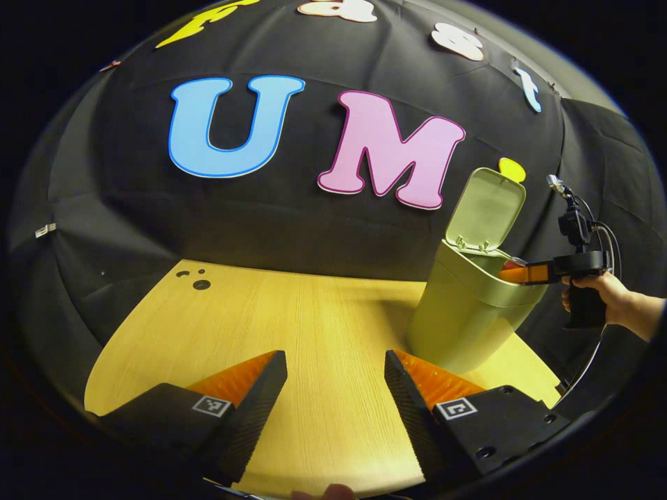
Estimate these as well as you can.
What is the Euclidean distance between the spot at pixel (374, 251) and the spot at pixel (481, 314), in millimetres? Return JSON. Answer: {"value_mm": 397}
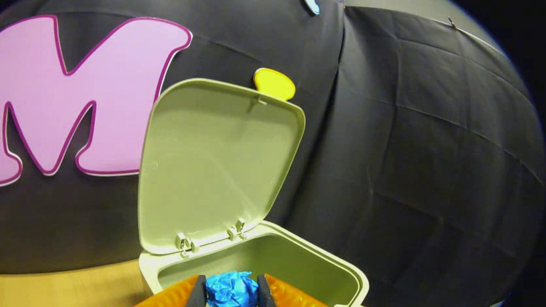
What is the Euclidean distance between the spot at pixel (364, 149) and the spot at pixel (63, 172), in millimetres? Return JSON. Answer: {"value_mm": 903}
